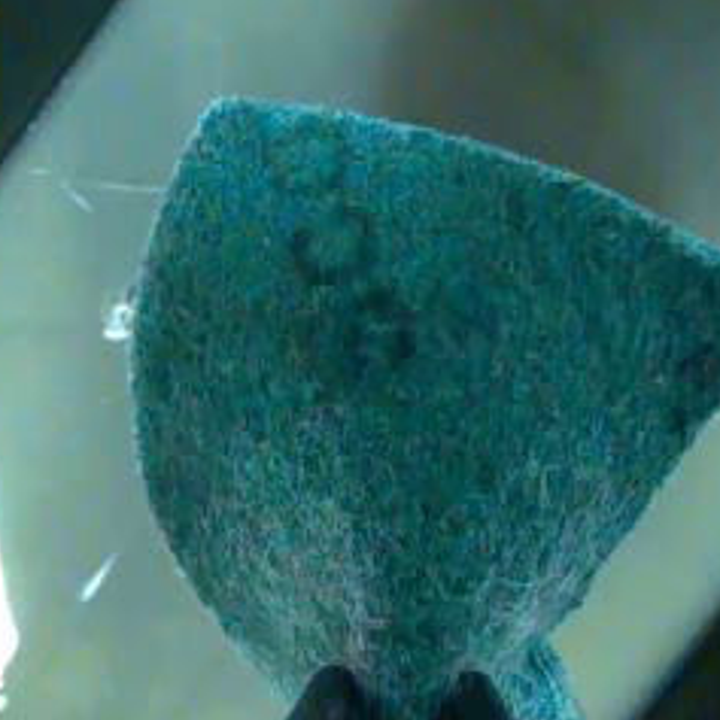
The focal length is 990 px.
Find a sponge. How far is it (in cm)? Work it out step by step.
Pixel: (442, 350)
Opposite edges: (380, 711), (504, 153)
Size in the image = sqrt((504 - 380)^2 + (711 - 153)^2) = 572 px
Real size: about 5.1 cm
Depth = focal length * real size / size in the image = 990 * 5.1 / 572 = 8.8 cm
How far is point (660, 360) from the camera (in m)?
0.091
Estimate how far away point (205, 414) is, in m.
0.097
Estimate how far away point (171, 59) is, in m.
0.183
